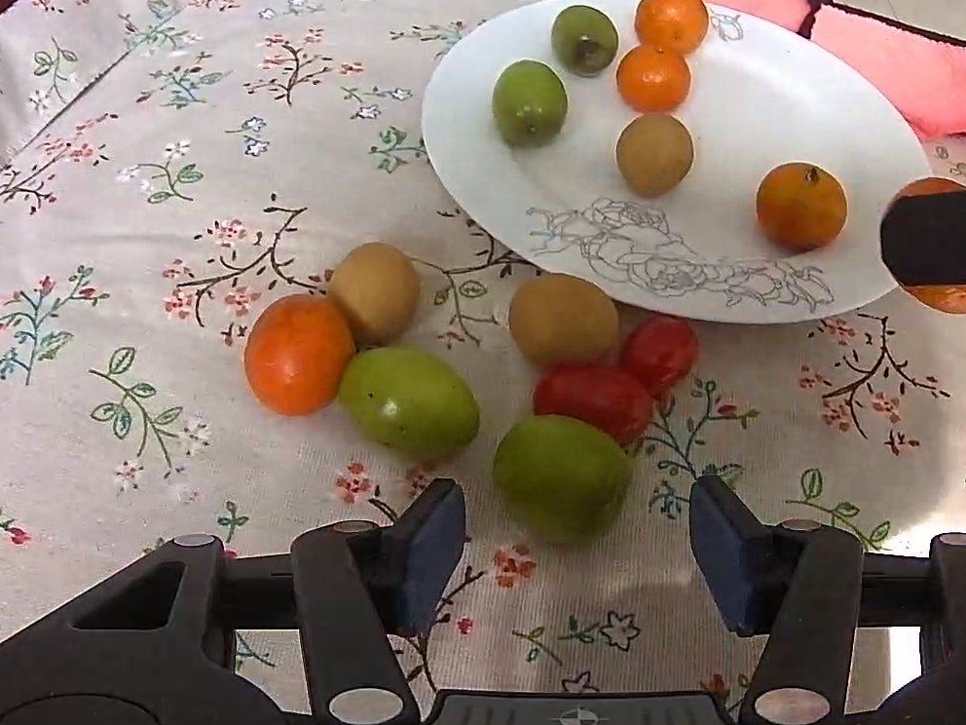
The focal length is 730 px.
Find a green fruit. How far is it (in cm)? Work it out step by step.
Location: (562, 476)
Edge pixels: (500, 443), (617, 510)
Size in pixels = √((617 - 500)² + (510 - 443)²) = 135 px
Real size ≈ 3.2 cm
Distance from the camera = focal length × real size / size in pixels = 730 × 3.2 / 135 = 17.3 cm
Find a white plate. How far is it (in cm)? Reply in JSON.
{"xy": [796, 105], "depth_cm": 30.6}
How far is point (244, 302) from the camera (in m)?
0.205
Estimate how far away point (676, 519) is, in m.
0.185
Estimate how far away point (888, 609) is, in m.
0.089
